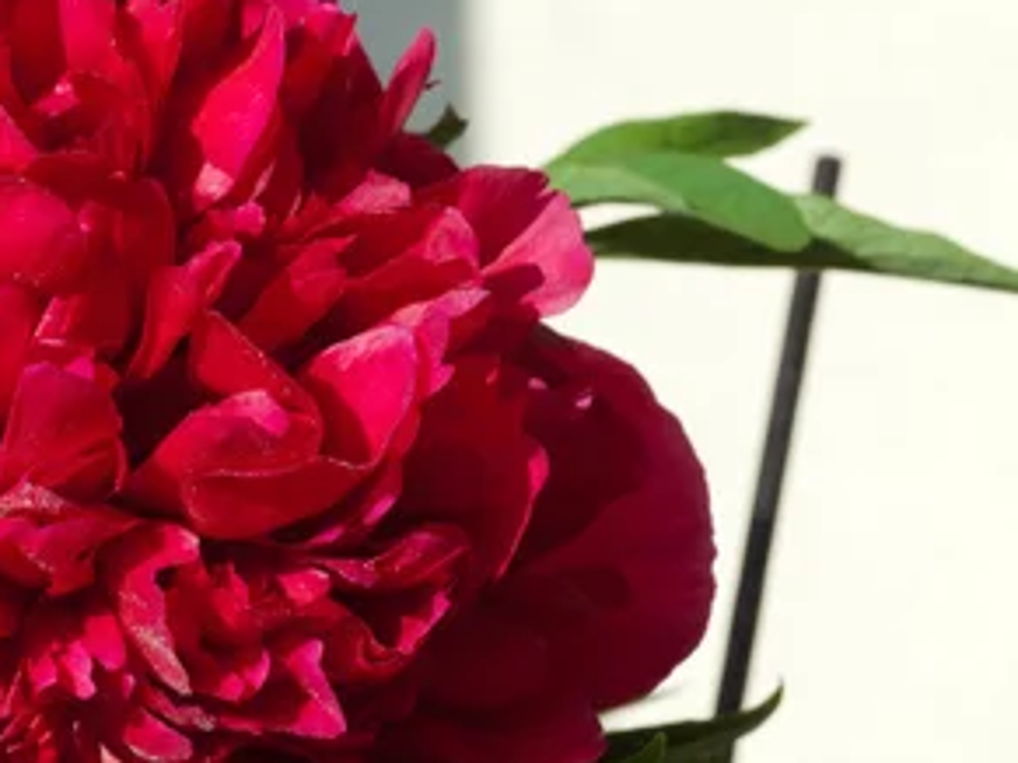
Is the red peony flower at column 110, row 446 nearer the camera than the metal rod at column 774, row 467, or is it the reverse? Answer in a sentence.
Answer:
The red peony flower is closest.
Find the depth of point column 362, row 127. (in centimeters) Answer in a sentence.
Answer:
Point column 362, row 127 sits about 49.0 centimetres away.
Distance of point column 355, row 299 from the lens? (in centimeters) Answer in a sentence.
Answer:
Its depth is about 47.2 centimetres.
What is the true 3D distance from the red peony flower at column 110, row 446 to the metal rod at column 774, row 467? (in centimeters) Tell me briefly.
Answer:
Around 18.7 centimetres, point to point.
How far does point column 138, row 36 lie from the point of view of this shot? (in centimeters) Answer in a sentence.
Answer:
That's 47.9 centimetres.
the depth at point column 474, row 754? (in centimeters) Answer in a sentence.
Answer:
The depth is 48.1 centimetres.
